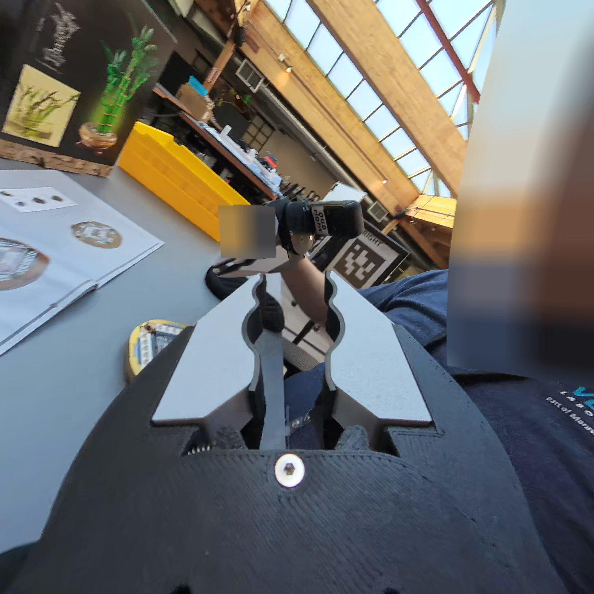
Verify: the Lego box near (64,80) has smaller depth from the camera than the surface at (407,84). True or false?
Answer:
true
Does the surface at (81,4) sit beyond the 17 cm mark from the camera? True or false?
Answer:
true
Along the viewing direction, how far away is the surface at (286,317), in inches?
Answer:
100.0 in
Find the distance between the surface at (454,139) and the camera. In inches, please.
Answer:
160.5 in
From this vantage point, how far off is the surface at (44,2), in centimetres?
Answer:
25.7 cm
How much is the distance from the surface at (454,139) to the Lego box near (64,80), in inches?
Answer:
207.0 in
